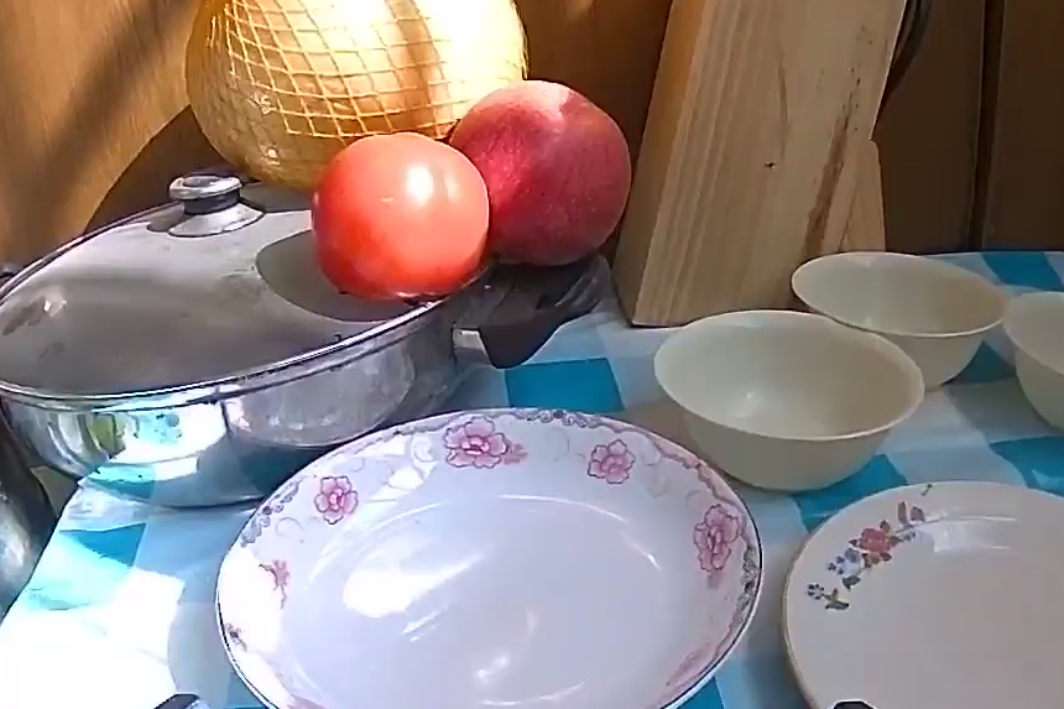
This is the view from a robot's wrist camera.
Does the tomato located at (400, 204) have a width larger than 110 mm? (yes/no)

No.

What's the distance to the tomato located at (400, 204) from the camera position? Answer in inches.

I'd say 13 in.

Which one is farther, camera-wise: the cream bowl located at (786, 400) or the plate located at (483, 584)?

The more distant is the cream bowl.

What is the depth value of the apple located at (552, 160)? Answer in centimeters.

I'd say 36 cm.

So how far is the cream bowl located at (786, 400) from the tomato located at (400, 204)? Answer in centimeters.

Best guess: 21 cm.

